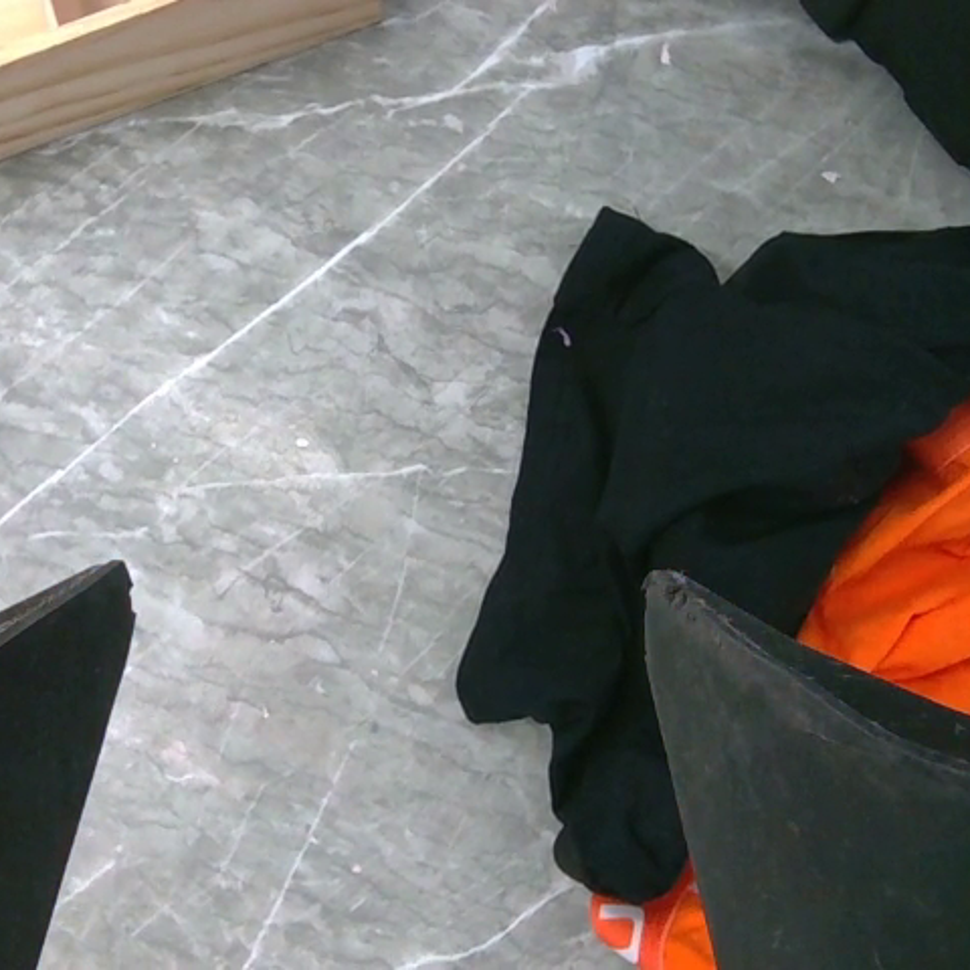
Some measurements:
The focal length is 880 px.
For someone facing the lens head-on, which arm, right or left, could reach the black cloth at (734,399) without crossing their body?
left

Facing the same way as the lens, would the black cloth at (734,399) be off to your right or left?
right

